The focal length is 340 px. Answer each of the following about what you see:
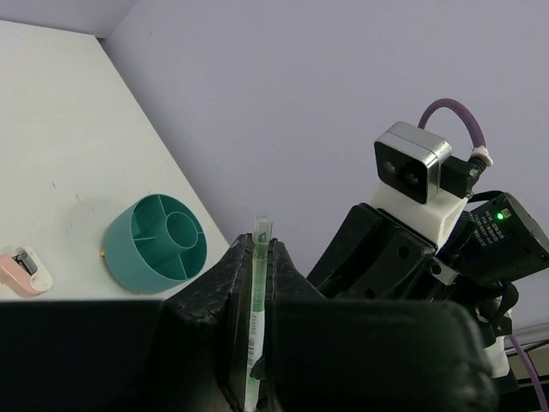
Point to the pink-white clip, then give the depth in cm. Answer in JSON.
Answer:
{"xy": [22, 269], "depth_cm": 40.6}

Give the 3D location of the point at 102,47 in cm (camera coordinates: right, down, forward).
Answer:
(-40.2, -37.7, 77.9)

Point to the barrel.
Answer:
(257, 292)

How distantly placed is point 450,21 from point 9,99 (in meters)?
0.722

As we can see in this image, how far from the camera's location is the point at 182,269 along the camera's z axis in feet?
1.713

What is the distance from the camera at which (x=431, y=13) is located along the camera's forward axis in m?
0.570

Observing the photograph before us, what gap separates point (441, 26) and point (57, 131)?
0.673 m

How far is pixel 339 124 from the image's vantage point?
67.8 cm

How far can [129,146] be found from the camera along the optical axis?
2.215 ft

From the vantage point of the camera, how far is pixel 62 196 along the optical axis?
512 mm

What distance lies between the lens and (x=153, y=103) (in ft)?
2.596

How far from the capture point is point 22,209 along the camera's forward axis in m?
0.458

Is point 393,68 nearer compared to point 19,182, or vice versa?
point 19,182

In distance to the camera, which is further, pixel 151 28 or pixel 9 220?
pixel 151 28

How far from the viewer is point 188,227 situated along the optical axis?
21.80 inches

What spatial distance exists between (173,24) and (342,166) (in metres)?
0.471

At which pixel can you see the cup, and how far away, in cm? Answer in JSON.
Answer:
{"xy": [137, 275], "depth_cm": 48.6}

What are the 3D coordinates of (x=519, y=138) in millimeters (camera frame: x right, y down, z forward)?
(428, -123, 583)

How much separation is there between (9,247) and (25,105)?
24.4cm

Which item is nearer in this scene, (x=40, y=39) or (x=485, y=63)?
(x=485, y=63)
